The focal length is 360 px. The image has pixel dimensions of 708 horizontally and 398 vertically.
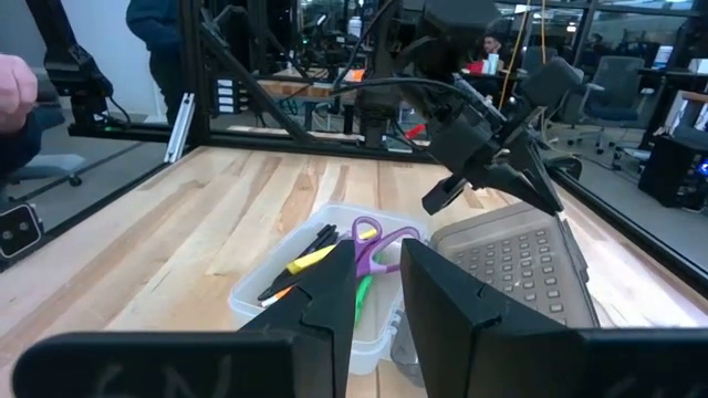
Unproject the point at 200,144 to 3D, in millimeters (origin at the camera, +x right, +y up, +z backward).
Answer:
(-330, 121, -768)

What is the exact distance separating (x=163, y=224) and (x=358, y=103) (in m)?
0.427

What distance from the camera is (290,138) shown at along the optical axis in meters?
0.802

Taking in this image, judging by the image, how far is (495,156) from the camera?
34.0cm

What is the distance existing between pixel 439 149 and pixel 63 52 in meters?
0.838

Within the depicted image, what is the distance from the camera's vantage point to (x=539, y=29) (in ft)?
10.155

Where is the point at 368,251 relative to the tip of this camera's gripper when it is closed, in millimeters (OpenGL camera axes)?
(5, -36, -272)

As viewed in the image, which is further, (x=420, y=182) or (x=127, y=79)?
(x=127, y=79)

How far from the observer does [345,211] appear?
17.81 inches

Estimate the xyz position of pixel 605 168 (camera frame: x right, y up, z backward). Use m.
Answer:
(2.337, 0.296, -3.307)

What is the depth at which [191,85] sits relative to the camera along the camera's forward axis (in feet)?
2.338

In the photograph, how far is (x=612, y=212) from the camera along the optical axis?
54.8 cm

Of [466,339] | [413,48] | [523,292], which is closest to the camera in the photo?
[466,339]

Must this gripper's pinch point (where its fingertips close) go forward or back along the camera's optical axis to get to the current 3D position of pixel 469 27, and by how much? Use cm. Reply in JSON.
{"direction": "forward", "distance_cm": 18.4}

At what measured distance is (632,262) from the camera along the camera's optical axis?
44.3 cm

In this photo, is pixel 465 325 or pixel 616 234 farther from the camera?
pixel 616 234

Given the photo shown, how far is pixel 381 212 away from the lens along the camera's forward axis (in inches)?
17.54

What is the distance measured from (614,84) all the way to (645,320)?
3.667 metres

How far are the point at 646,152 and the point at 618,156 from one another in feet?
0.674

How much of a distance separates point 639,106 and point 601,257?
12.134 feet

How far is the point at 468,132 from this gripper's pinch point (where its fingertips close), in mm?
220

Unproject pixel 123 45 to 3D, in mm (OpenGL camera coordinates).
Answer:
(-2069, 1385, -3181)

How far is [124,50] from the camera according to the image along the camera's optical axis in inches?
125.95

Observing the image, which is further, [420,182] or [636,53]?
[636,53]

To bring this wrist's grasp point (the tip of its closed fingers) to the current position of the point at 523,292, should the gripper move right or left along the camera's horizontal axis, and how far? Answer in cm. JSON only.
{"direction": "right", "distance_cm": 12.2}

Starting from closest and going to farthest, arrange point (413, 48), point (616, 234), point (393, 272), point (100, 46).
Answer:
point (413, 48) < point (393, 272) < point (616, 234) < point (100, 46)

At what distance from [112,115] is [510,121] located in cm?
87.9
